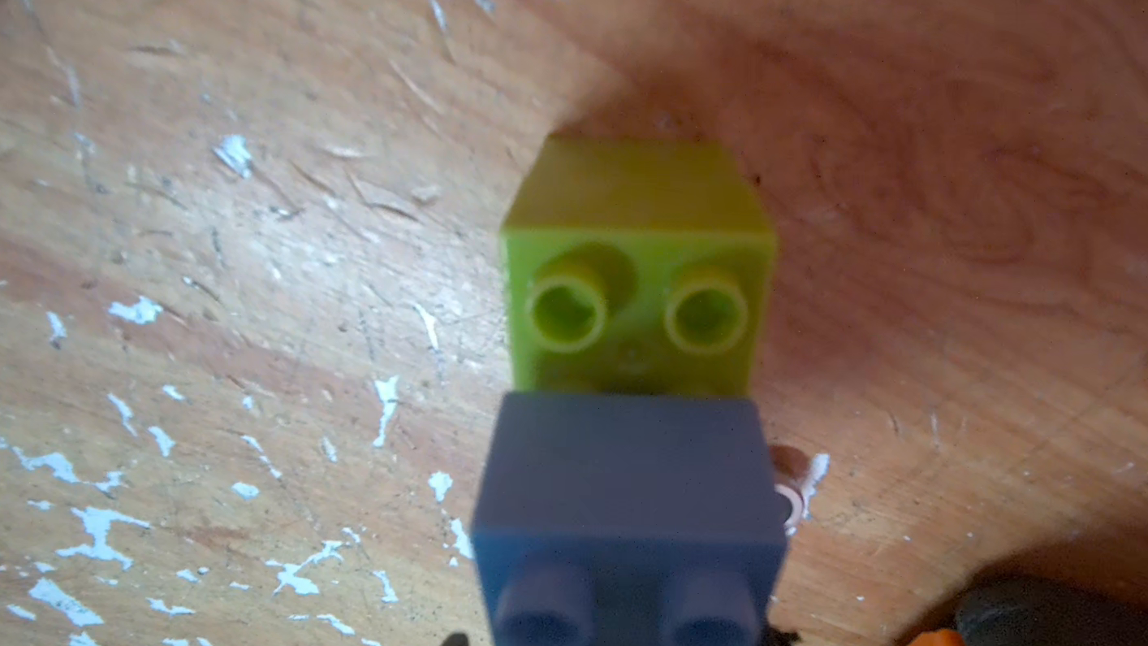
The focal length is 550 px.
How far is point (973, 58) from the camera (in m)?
0.085
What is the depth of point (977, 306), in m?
0.107
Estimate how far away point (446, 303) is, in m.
0.111
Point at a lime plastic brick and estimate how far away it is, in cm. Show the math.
Pixel: (639, 242)
Edge pixels: (505, 262), (771, 271)
Apparent span = √((771 − 505)² + (271 − 262)²) = 266 px
Actual span ≈ 3.1 cm
Depth = focal length × actual span ÷ apparent span = 550 × 3.1 ÷ 266 = 6.4 cm
